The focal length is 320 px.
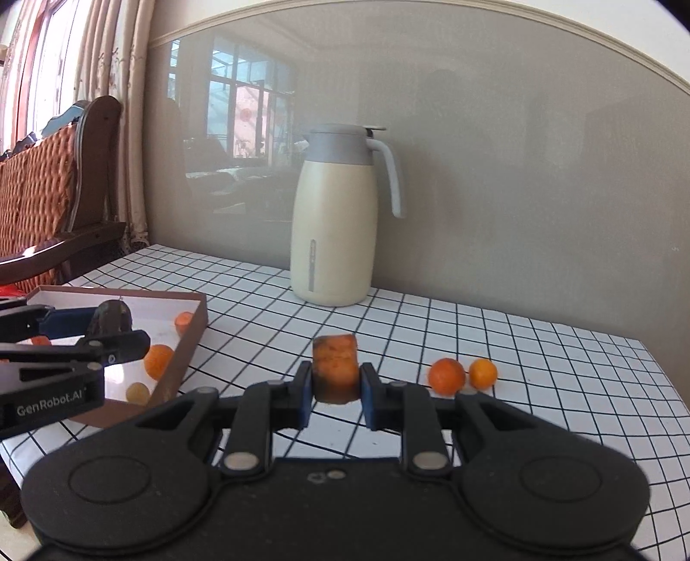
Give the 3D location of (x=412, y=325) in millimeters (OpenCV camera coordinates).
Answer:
(112, 46, 469)

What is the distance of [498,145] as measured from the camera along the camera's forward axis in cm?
44.2

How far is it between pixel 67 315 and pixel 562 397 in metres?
0.501

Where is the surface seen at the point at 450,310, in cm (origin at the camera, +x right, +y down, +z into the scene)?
(19.1, 2.6, 52.1)

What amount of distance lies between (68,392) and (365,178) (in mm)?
427

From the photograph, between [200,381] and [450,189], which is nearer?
[200,381]

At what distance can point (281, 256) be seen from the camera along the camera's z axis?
2.138 ft

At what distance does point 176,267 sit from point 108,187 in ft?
1.170

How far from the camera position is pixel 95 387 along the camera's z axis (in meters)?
0.106

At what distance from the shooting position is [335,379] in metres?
0.131

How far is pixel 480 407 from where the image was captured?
0.079 m

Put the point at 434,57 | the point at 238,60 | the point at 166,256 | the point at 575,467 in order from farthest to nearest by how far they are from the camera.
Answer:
1. the point at 166,256
2. the point at 238,60
3. the point at 434,57
4. the point at 575,467

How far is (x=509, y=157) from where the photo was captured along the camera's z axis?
442 millimetres

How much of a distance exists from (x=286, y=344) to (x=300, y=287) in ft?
0.402

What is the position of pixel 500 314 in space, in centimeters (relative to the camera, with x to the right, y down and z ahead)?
(28.8, 3.5, 51.6)

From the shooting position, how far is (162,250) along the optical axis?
0.681 m

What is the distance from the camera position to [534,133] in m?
0.411

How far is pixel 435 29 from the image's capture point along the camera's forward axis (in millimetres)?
391

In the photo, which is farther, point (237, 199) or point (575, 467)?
point (237, 199)

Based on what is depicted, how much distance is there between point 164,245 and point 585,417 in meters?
0.934

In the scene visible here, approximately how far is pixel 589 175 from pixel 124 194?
1.030 m

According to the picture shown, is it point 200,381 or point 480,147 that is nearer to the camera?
point 200,381

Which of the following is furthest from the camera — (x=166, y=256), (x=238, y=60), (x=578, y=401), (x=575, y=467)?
(x=166, y=256)
